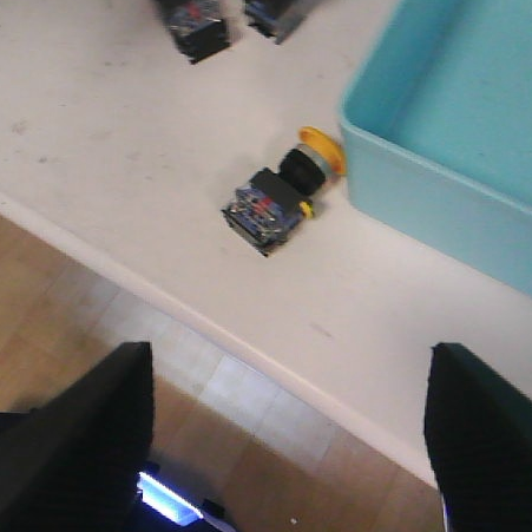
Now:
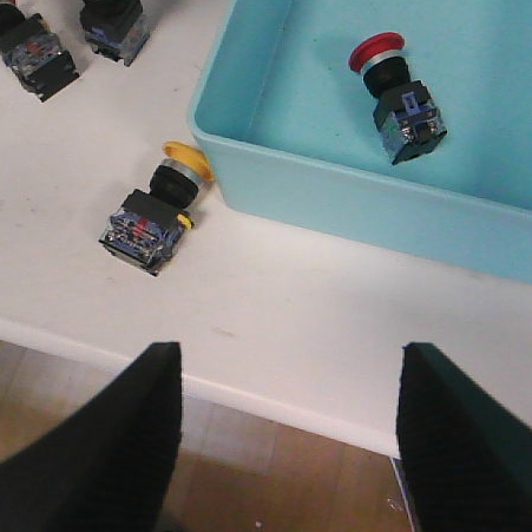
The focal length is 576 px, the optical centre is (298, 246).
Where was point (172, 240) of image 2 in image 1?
[290, 225]
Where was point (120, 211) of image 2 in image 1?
[247, 186]
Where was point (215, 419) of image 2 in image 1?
[274, 405]
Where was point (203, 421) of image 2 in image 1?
[264, 404]
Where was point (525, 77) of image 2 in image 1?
out of view
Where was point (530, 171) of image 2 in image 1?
out of view
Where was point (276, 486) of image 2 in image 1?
[319, 487]
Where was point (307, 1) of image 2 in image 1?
[476, 8]
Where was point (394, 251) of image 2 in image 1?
[514, 288]
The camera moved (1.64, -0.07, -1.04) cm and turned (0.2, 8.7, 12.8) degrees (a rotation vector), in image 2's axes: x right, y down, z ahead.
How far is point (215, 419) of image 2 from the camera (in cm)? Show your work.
Match in image 1: (274, 405)
Lens distortion: small
With the camera's turn undone = (274, 405) rotated by (-0.2, -8.7, -12.8) degrees = (223, 420)
Parallax in x = 223 - 215 = 8 px, too small to triangulate
Depth ≈ 108.1 cm
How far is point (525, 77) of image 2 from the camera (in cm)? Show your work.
Match in image 1: out of view, so can't triangulate
Depth ≈ 42.1 cm
